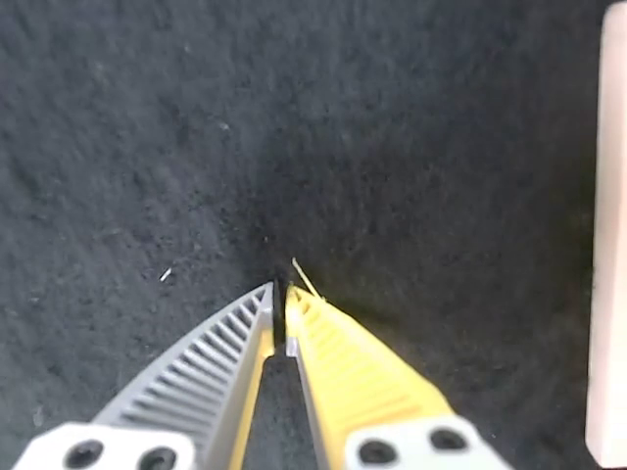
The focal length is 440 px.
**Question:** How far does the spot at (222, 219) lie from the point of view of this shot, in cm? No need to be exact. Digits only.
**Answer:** 10

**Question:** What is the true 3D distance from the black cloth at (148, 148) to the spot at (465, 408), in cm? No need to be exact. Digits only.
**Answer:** 11

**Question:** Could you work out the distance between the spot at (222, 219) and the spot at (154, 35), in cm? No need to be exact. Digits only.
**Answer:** 4

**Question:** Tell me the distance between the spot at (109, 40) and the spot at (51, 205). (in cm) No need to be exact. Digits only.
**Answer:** 4

